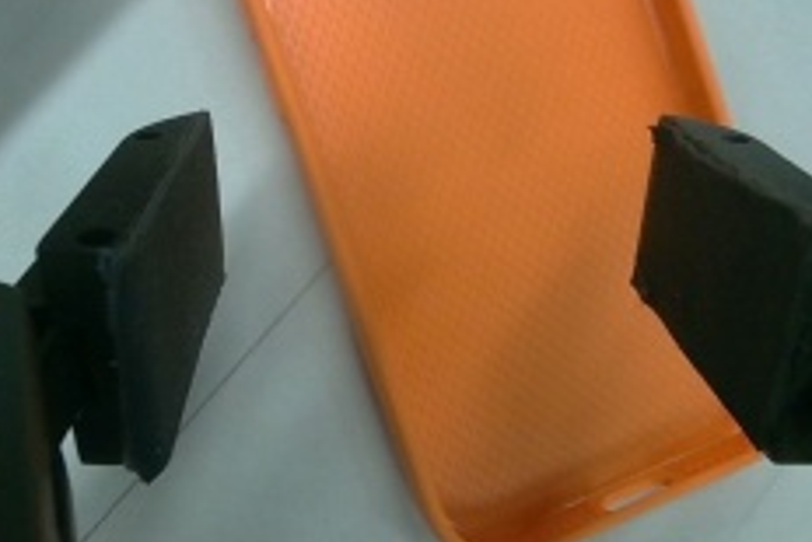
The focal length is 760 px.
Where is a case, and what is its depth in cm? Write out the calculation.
Pixel: (484, 82)
Edge pixels: (317, 203), (711, 77)
Apparent size = √((711 − 317)² + (203 − 77)²) = 414 px
Real size ≈ 7.7 cm
Distance = focal length × real size / apparent size = 760 × 7.7 / 414 = 14.1 cm
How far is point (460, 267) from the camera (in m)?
0.13
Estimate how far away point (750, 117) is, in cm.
14.9
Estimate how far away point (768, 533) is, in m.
0.15
